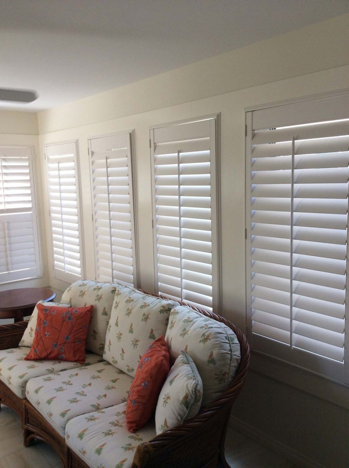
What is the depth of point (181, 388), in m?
1.787
